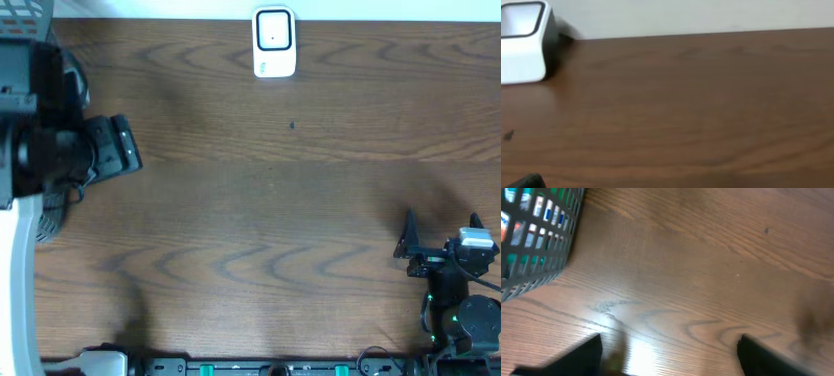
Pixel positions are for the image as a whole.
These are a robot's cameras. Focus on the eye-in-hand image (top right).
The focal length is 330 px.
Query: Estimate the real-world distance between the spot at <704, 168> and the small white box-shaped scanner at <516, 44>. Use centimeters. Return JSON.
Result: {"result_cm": 31.8}
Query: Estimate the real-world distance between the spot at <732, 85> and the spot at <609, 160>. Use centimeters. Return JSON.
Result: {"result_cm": 19.7}
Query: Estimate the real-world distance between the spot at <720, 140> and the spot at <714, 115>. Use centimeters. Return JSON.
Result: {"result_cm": 4.8}
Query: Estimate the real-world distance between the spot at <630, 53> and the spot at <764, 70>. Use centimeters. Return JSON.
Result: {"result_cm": 22.3}
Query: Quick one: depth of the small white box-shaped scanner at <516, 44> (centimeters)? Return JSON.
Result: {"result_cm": 47.9}
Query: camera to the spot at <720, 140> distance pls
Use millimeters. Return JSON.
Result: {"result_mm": 360}
